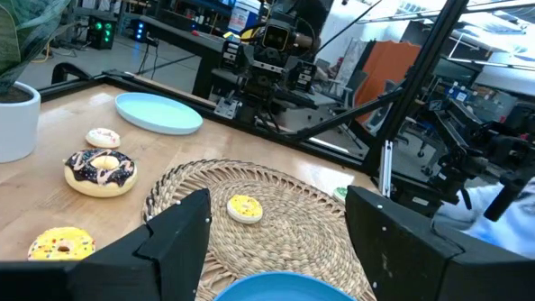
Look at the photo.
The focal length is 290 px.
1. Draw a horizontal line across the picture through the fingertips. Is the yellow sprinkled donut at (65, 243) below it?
yes
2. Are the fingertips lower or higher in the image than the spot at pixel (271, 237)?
higher
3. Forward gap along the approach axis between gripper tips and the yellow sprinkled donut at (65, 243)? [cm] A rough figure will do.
~11 cm
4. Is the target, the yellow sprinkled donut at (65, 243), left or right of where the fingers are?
left
